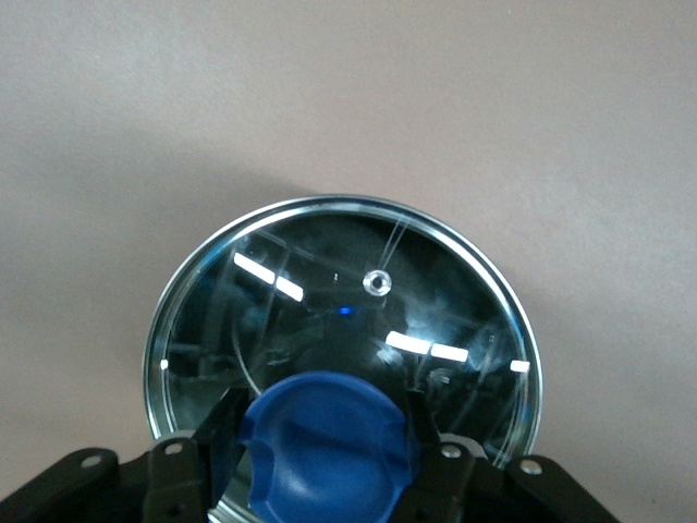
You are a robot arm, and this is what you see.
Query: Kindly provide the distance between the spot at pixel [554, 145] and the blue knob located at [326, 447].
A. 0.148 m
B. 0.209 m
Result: B
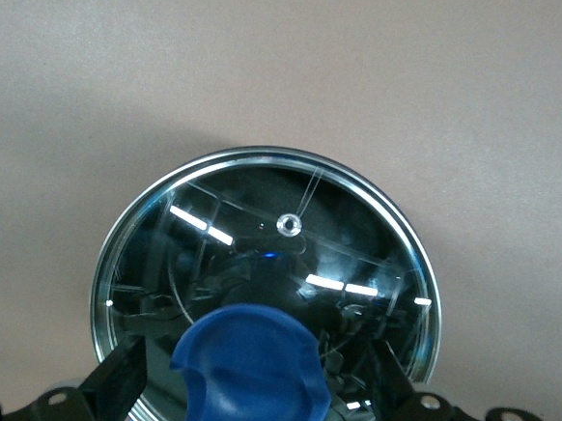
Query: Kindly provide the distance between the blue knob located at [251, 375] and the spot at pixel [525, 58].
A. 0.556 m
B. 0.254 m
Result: B
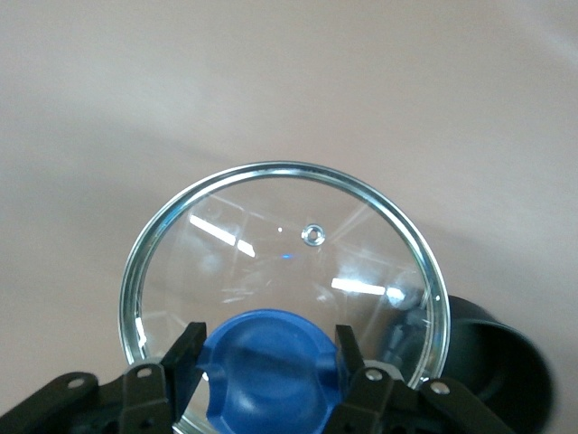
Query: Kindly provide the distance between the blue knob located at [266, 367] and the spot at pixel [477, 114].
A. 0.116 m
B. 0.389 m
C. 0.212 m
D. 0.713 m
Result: B
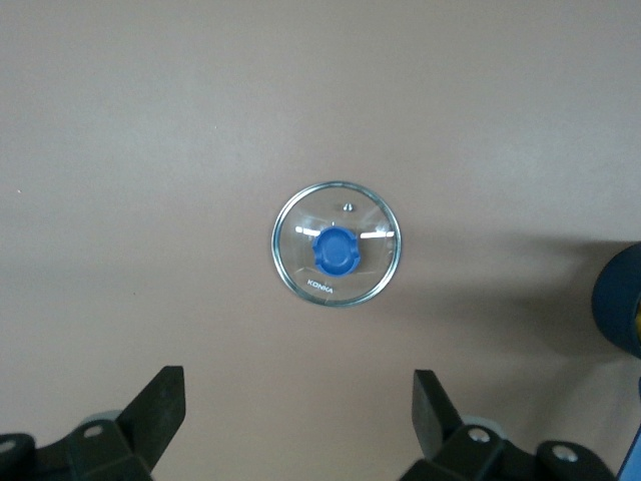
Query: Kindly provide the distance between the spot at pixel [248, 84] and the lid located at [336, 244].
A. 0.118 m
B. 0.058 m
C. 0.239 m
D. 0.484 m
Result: C
